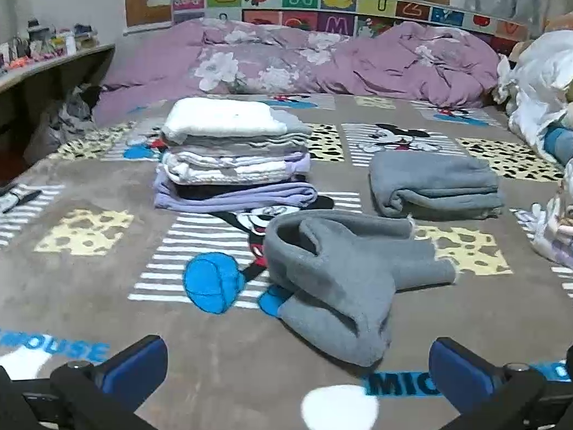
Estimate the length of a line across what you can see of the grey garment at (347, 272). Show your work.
Actual size ≈ 15.2 cm
Edge pixels: (286, 214), (390, 313)
Apparent size = √((390 - 286)² + (313 - 214)²) = 144 px
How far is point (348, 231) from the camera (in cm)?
50.4
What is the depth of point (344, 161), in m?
0.867
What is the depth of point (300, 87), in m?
1.429
